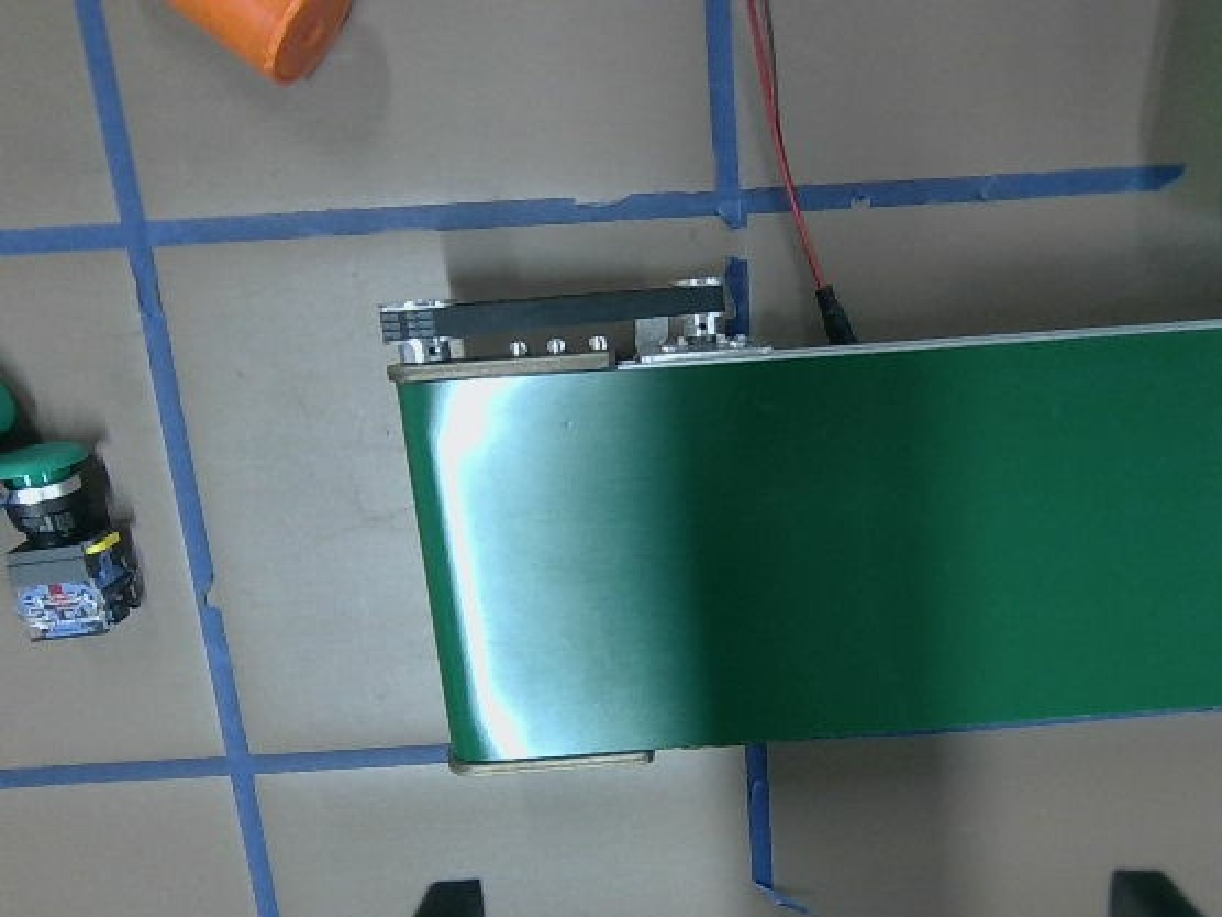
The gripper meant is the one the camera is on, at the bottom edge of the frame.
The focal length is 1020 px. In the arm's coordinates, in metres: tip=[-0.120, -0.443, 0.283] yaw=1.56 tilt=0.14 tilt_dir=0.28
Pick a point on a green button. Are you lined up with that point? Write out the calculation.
Green button: pixel (47, 471)
Spot straight below the gripper: (722, 544)
Gap right in the picture ≈ -0.266 m
Gap up in the picture ≈ 0.025 m
Picture right, in the arm's axes = (cos(yaw), sin(yaw)) = (cos(1.56), sin(1.56)) = (0.011, 1.000)
Picture up, in the arm's axes = (-sin(yaw), cos(yaw)) = (-1.000, 0.011)
Move = gap right · picture right + gap up · picture up = -0.266 · (0.011, 1.000) + 0.025 · (-1.000, 0.011) = (-0.028, -0.266) m
Target = tip + move = (-0.120, -0.443) + (-0.028, -0.266) = (-0.148, -0.709) m
Length of the move = √((-0.028)² + (-0.266)²) = 0.267 m
Lined up (within 0.02 m)? 0.267 ≥ 0.02, so no
